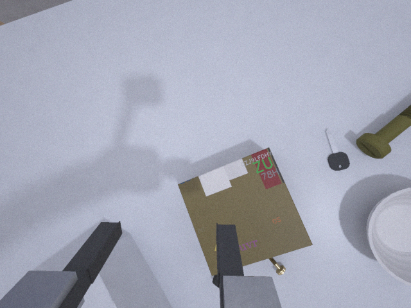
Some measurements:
Please tell me whether point (88, 167) or the box at pixel (247, 206) is farther from the camera.
Point (88, 167)

Please tell me whether point (230, 28) or the key at pixel (336, 155) is farther from the camera.
Point (230, 28)

Please tell me whether point (239, 40) or point (368, 145) is farther from the camera.
Point (239, 40)

